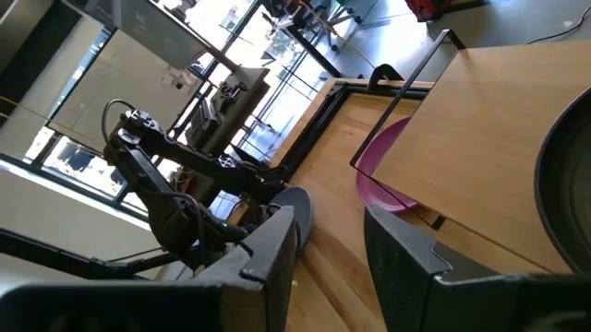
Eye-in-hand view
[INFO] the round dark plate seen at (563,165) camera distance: 0.178 m
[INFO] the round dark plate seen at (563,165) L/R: right
